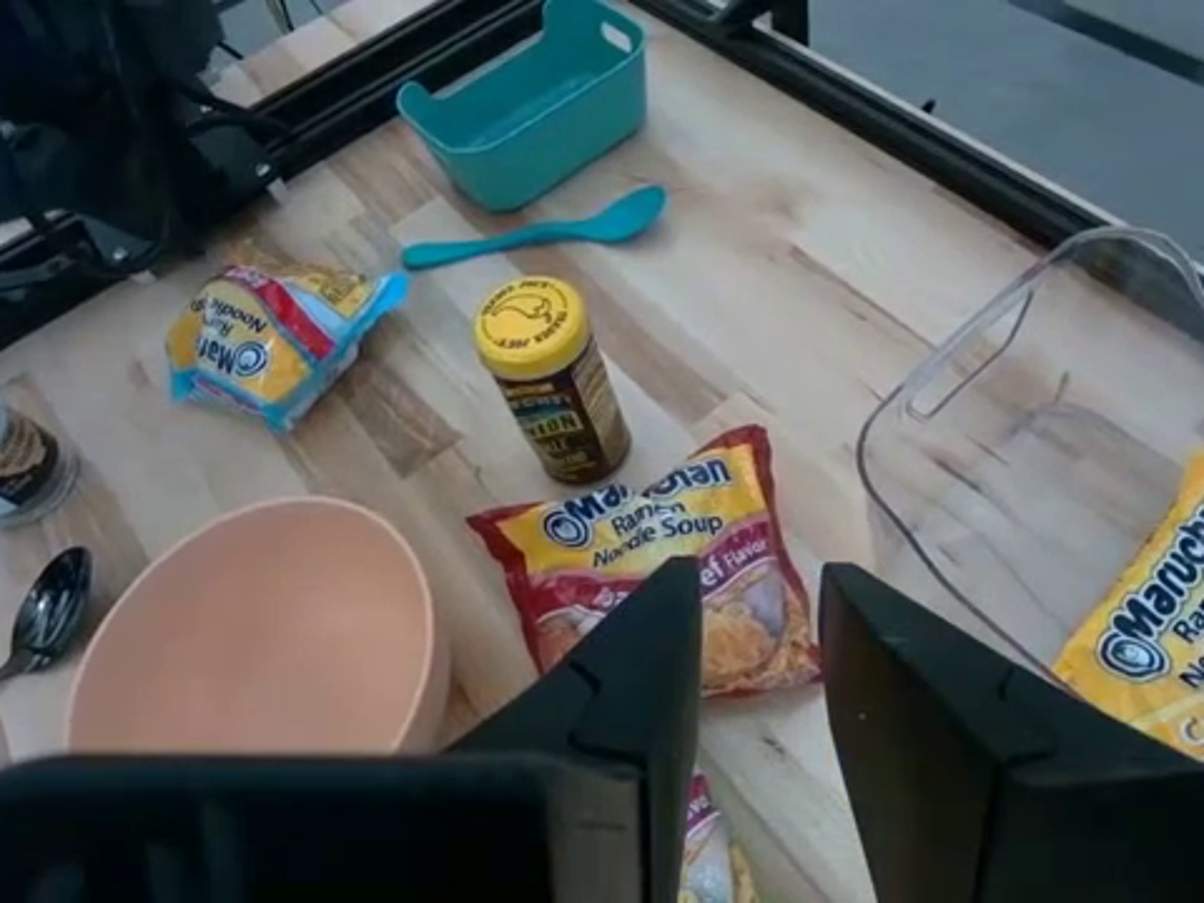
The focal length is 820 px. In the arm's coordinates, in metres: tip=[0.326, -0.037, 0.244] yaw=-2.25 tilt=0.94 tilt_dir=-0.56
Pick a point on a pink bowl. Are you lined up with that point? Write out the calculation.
Pink bowl: at (267, 650)
Going straight down, the gripper lands at: (810, 850)
Gap right in the image ≈ -0.242 m
Gap up in the image ≈ 0.082 m
Image right, in the arm's axes = (cos(yaw), sin(yaw)) = (cos(-2.25), sin(-2.25)) = (-0.628, -0.778)
Image up, in the arm's axes = (-sin(yaw), cos(yaw)) = (0.778, -0.628)
Move = gap right × image right + gap up × image up = -0.242 × (-0.628, -0.778) + 0.082 × (0.778, -0.628) = (0.216, 0.137) m
Goal = tip + move = (0.326, -0.037) + (0.216, 0.137) = (0.542, 0.100) m
Length of the move = √(0.216² + 0.137²) = 0.256 m
Lined up (within 0.02 m)? 0.256 ≥ 0.02, so no
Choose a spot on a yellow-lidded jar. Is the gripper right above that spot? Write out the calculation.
Yellow-lidded jar: at (533, 334)
Going straight down, the gripper lands at: (810, 850)
Gap right in the image ≈ -0.097 m
Gap up in the image ≈ 0.181 m
Image right, in the arm's axes = (cos(yaw), sin(yaw)) = (cos(-2.25), sin(-2.25)) = (-0.628, -0.778)
Image up, in the arm's axes = (-sin(yaw), cos(yaw)) = (0.778, -0.628)
Move = gap right × image right + gap up × image up = -0.097 × (-0.628, -0.778) + 0.181 × (0.778, -0.628) = (0.202, -0.038) m
Goal = tip + move = (0.326, -0.037) + (0.202, -0.038) = (0.528, -0.075) m
Length of the move = √(0.202² + (-0.038)²) = 0.206 m
Lined up (within 0.02 m)? 0.206 ≥ 0.02, so no
